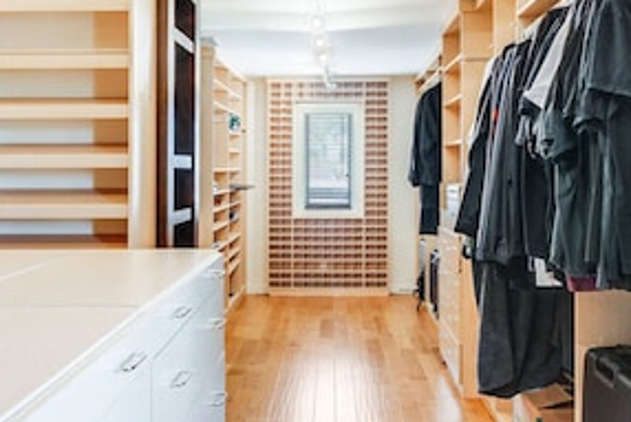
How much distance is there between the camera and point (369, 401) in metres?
3.64

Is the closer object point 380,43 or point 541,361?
point 541,361

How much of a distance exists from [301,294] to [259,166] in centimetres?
136

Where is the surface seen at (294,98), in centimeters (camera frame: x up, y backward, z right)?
(116, -690, -21)

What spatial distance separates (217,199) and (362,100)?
6.91 feet

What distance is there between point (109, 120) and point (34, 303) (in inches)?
71.2

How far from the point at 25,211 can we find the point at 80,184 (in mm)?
302

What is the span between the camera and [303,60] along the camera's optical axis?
5.84 m

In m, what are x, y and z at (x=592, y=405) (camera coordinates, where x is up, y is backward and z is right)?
(-0.58, -2.04, 0.83)

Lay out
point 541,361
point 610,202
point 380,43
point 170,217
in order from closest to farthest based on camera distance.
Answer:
point 610,202
point 541,361
point 170,217
point 380,43

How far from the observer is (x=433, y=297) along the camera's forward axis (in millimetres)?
5424

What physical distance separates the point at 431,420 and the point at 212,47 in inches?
118

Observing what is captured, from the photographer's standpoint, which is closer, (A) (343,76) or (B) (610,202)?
(B) (610,202)

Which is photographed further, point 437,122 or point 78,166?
point 437,122

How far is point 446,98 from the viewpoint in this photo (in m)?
4.49

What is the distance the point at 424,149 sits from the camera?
5.22 metres

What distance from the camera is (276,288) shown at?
273 inches

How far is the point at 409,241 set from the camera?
22.7 feet

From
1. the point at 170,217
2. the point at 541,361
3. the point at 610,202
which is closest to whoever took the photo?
the point at 610,202

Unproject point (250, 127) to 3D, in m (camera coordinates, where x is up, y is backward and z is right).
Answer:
(0.87, -6.92, -0.66)

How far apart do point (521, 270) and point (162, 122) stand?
165 centimetres

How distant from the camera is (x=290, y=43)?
501 centimetres

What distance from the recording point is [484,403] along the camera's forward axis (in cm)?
355
